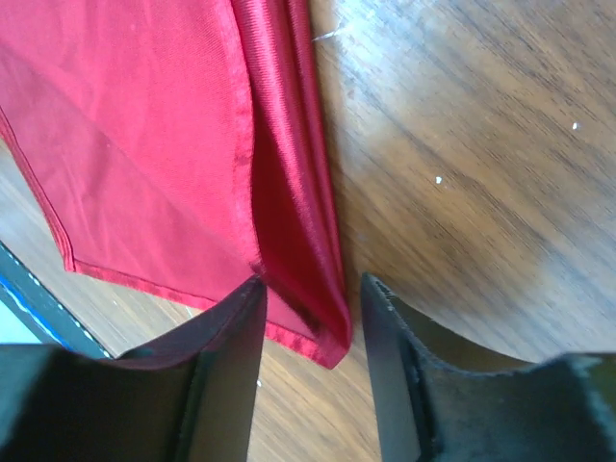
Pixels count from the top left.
**Question:** what's the real distance the surface at <2, 335> to the surface at <424, 65>
Report lengths in m.
**Answer:** 0.609 meters

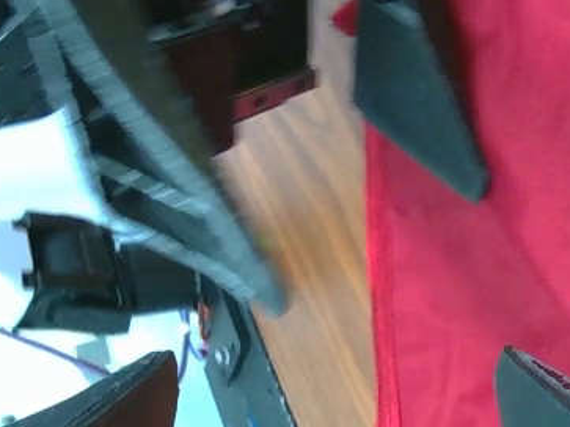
**Question:** what's the real distance the surface at <484, 311> to the surface at <457, 153>
Report lengths in m.
**Answer:** 0.062 meters

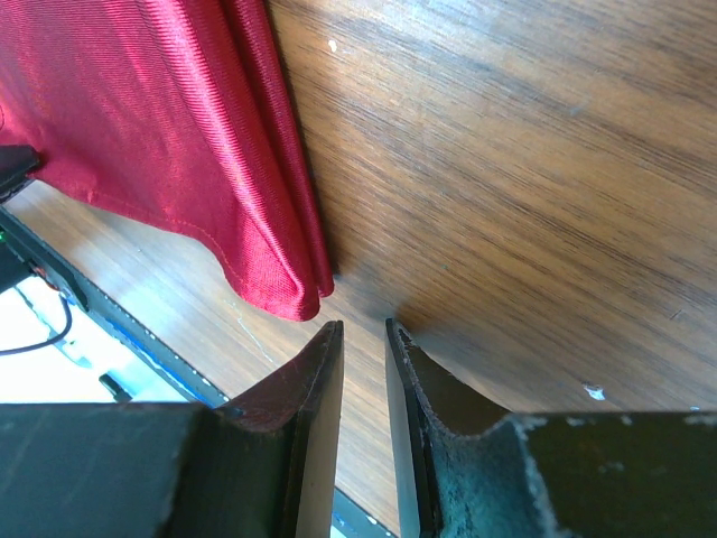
**Question:** what's the real distance the surface at <312, 31> to the surface at <201, 152>
Report lengths in m.
**Answer:** 0.068 meters

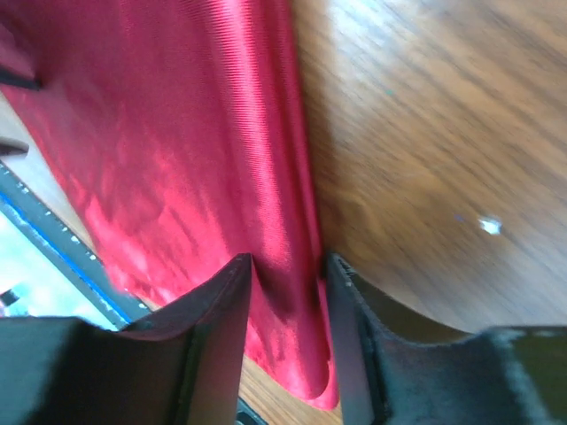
**Question:** what's the real distance the surface at <351, 204> to the surface at <516, 265>
Report lengths in m.
**Answer:** 0.056 meters

